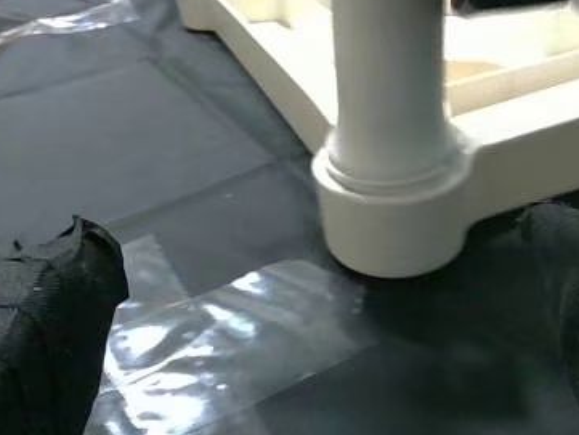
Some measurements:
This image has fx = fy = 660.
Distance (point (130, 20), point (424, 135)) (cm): 39.3
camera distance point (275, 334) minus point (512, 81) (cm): -6.8
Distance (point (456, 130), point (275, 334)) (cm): 9.2
